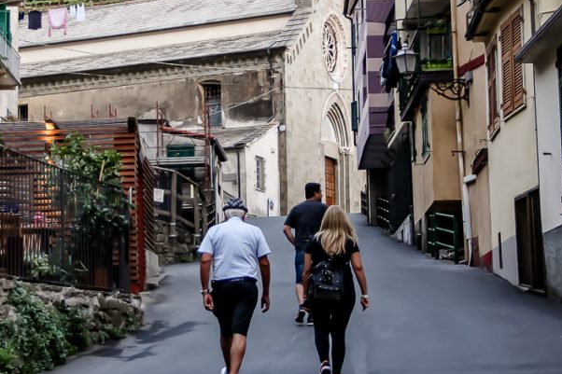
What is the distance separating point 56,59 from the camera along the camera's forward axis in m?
62.9

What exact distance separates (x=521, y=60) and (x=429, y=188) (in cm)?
1036

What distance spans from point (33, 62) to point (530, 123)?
150 feet

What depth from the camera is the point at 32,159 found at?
15739 millimetres

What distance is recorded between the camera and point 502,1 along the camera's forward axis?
20.4m

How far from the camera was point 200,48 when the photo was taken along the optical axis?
58053mm

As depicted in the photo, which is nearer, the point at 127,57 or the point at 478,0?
the point at 478,0

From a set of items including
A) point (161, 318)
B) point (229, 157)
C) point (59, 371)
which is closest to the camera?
point (59, 371)

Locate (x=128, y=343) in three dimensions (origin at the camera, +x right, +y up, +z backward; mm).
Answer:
(-1889, -1942, -15942)

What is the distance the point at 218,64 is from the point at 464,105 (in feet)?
99.4

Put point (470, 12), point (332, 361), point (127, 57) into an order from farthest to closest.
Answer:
1. point (127, 57)
2. point (470, 12)
3. point (332, 361)

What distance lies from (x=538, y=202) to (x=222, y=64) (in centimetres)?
3781

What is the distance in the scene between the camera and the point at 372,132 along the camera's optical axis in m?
42.1

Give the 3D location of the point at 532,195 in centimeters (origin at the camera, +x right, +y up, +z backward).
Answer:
(378, -13, -1962)

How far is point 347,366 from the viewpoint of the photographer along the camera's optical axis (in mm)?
12840

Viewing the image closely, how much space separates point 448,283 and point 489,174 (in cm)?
310

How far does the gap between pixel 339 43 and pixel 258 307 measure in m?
45.9

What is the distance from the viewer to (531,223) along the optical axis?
19.6 m

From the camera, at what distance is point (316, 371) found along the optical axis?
1260 centimetres

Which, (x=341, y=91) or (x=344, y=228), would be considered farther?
(x=341, y=91)

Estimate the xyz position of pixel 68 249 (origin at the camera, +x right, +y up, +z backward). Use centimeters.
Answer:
(-273, -80, -1651)

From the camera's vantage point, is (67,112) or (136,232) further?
(67,112)

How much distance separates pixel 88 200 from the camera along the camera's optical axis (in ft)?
58.0
